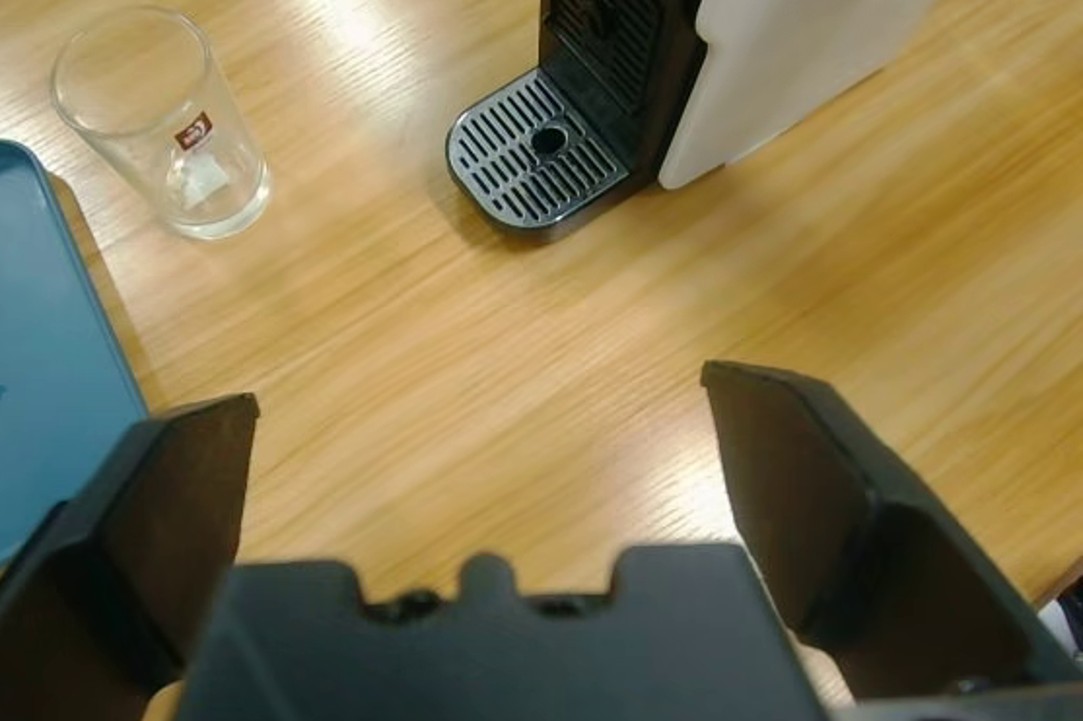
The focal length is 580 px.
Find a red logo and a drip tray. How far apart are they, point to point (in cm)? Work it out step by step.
Red logo: pixel (199, 129), depth ≈ 25.8 cm
Drip tray: pixel (527, 156), depth ≈ 30.5 cm
Gap across the image ≈ 15.2 cm
Depth gap = 30.5 - 25.8 = 4.7 cm
Distance = √(gap across the image² + depth gap²) = √(15.2² + 4.7²) = 15.9 cm
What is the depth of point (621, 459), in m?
0.29
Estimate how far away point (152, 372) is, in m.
0.31
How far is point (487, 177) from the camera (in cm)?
30.3
